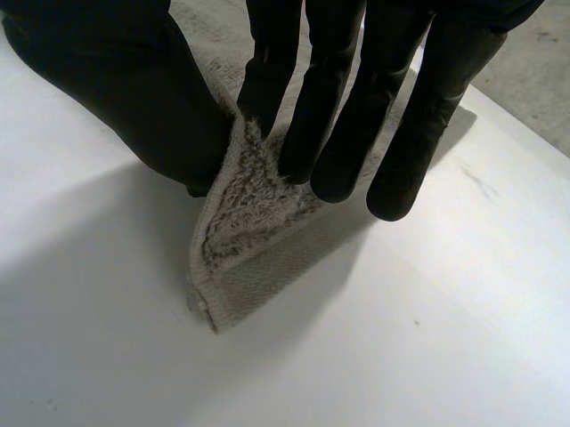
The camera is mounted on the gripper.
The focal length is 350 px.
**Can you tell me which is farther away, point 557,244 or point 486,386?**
point 557,244

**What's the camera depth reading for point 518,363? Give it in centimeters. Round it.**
16

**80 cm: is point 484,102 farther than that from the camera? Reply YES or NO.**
NO

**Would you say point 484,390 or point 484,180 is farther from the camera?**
point 484,180

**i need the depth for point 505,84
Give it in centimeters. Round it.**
57

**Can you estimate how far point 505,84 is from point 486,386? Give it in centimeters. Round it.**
58

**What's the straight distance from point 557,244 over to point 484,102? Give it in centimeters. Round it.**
32

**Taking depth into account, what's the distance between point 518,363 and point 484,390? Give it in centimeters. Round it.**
4

